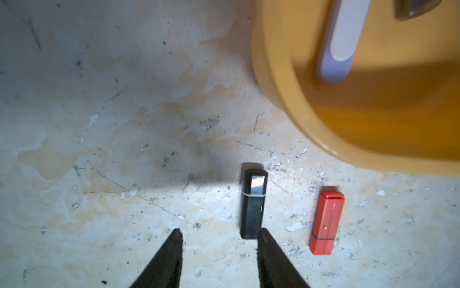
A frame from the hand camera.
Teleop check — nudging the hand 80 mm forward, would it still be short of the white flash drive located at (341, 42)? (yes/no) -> no
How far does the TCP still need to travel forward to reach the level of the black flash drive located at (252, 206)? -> Around 2.9 cm forward.
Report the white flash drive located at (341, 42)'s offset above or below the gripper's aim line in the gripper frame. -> The gripper's vertical error to the white flash drive located at (341, 42), expressed in its own frame, is 9.6 cm up.
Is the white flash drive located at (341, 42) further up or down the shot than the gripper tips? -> In the shot, the white flash drive located at (341, 42) appears further up.
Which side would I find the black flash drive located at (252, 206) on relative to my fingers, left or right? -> I'd say right.
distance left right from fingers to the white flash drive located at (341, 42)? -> For the white flash drive located at (341, 42): 7.0 cm right.
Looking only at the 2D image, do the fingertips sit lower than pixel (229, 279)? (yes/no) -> No.
